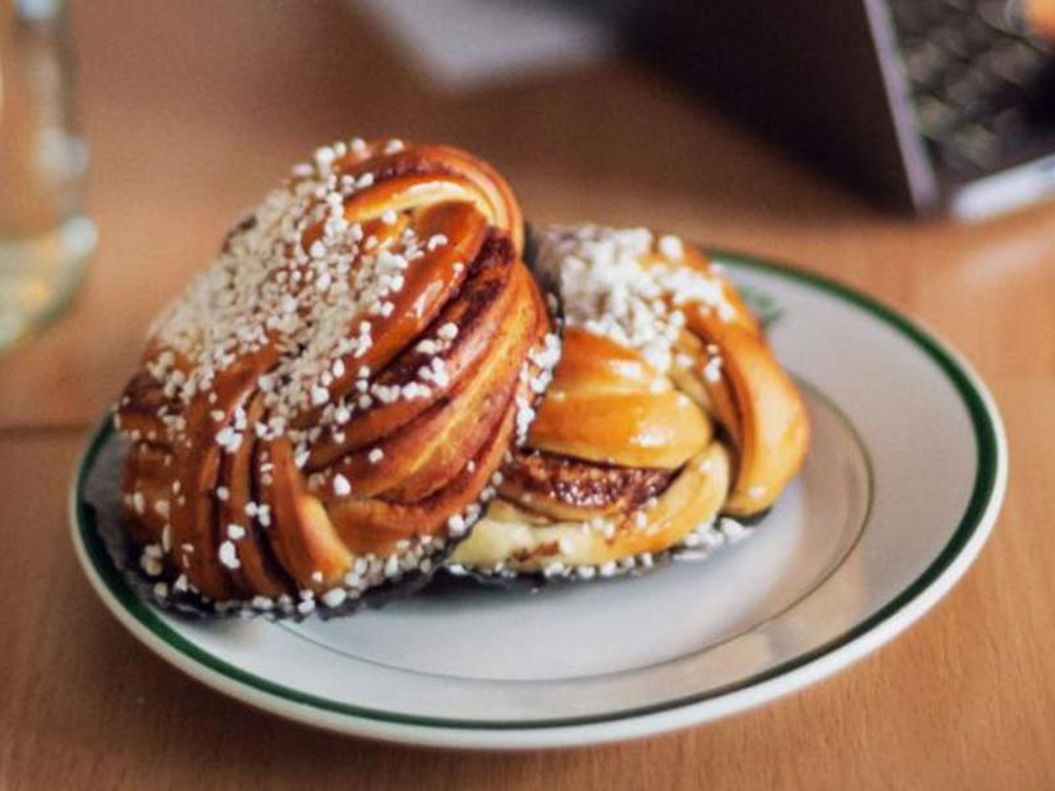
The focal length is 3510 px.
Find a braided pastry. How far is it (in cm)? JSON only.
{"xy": [332, 386], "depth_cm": 71.4}
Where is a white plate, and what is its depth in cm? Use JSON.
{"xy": [659, 621], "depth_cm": 74.9}
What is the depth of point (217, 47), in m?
1.030
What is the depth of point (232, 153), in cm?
96.8
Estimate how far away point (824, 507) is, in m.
0.777
